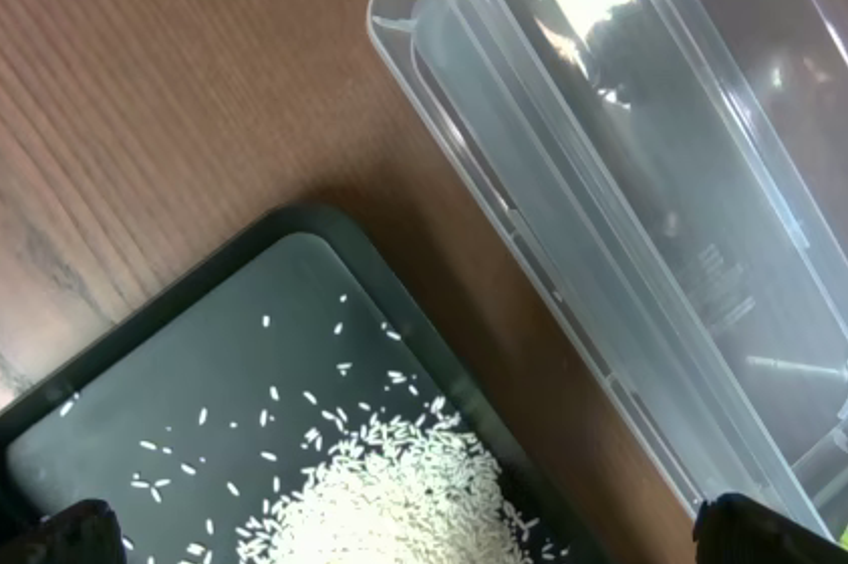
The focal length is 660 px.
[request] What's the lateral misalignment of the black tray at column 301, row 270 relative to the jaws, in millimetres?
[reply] Roughly 45 mm left.
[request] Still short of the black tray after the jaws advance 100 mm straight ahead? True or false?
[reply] true
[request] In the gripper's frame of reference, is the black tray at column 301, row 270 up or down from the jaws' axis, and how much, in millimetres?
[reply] You'd move 41 mm down.
